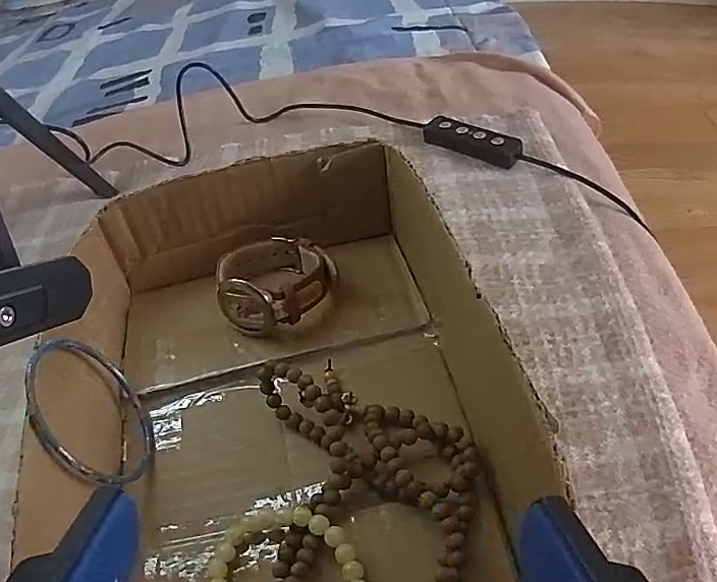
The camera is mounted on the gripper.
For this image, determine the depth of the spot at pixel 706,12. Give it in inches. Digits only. 55.7
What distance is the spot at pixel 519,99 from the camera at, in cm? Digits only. 46.5
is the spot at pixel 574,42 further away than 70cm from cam Yes
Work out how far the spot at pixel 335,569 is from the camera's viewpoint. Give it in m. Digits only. 0.211
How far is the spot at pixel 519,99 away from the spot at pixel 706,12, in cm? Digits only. 141.2
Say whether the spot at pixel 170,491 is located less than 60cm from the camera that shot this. Yes
